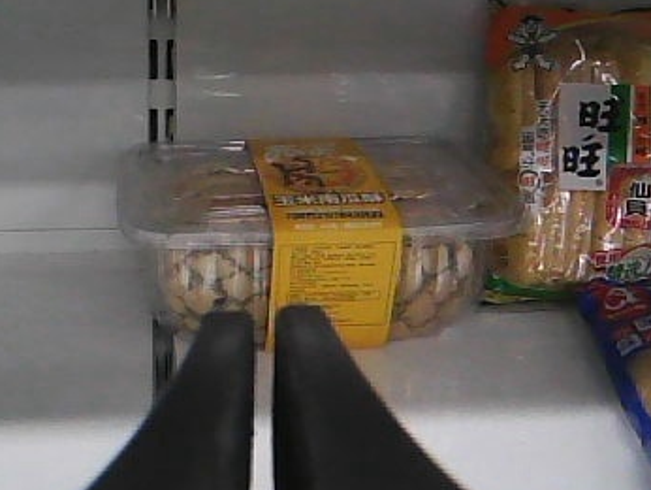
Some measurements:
Tell me how far into the scene the spot at pixel (25, 383) sits, measured from the camera.
(a) 155 millimeters (b) 84 millimeters (c) 527 millimeters (d) 286 millimeters
(c) 527 millimeters
Give the 3D distance separating the spot at pixel (215, 470) and the spot at pixel (358, 385).
21 millimeters
Camera-to-spot at pixel (358, 385) range?
(a) 98 millimeters (b) 19 millimeters (c) 33 millimeters (d) 57 millimeters
(a) 98 millimeters
